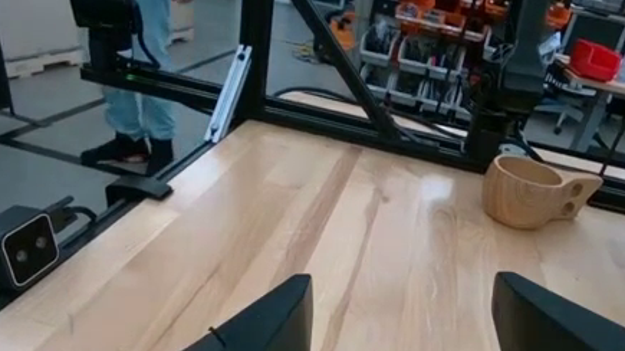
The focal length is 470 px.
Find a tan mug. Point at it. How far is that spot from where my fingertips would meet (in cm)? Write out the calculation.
Where the fingertips would meet: at (401, 292), depth ≈ 10.9 cm
Tan mug: at (535, 194), depth ≈ 53.4 cm
Forward = object depth − fingertip depth = 53.4 − 10.9 = 42.5 cm
Right of the fingertips ≈ 19.5 cm
Down from the fingertips ≈ -3.9 cm
Distance = √(forward² + right² + down²) = √(42.5² + 19.5² + (-3.9)²) = 46.9 cm
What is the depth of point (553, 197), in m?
0.545
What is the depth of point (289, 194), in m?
0.535
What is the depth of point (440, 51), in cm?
220.4
